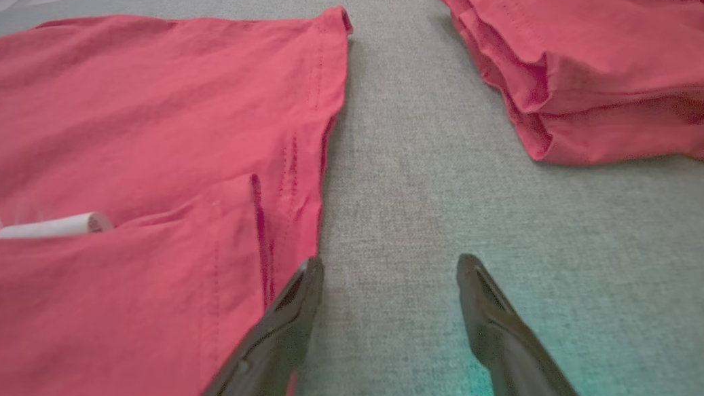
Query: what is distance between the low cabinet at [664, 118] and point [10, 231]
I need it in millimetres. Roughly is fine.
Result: I don't see any low cabinet in this image.
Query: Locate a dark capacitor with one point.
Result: I'd need a view that shows the dark capacitor, and this one doesn't.
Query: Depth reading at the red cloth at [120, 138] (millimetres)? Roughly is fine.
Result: 153 mm
